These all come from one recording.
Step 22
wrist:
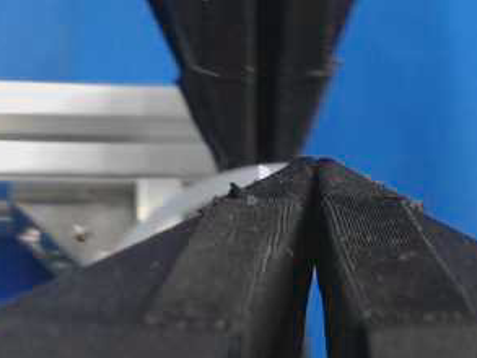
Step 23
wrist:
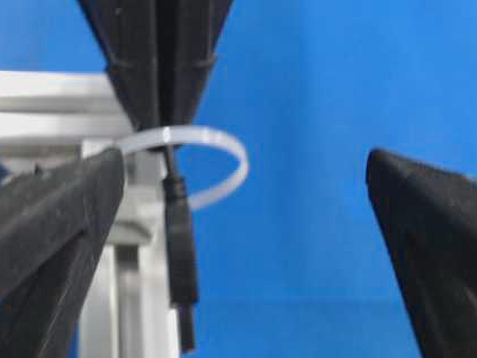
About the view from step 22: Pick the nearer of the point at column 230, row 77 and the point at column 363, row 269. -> the point at column 363, row 269
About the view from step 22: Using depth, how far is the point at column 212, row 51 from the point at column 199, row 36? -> about 4 millimeters
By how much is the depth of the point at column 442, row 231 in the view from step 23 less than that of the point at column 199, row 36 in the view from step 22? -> 86 millimeters
